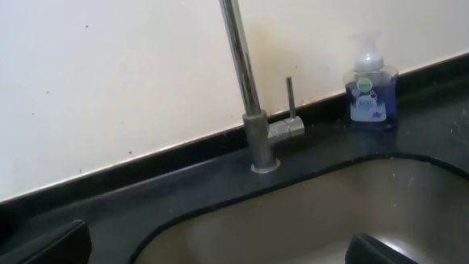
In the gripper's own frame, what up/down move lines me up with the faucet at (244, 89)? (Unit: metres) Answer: Move 0.028 metres down.
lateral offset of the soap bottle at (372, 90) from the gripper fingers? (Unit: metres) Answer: 0.232 metres to the right, approximately.
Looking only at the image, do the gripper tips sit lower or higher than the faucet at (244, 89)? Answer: In the image, the gripper tips appear lower than the faucet at (244, 89).
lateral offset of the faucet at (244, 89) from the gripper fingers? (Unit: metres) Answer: 0.031 metres to the right, approximately.
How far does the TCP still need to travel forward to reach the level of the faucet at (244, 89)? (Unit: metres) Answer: 0.299 metres.
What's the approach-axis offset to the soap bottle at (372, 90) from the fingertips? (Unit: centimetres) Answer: Approx. 33.7 centimetres.
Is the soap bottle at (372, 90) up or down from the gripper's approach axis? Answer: You'd move down.
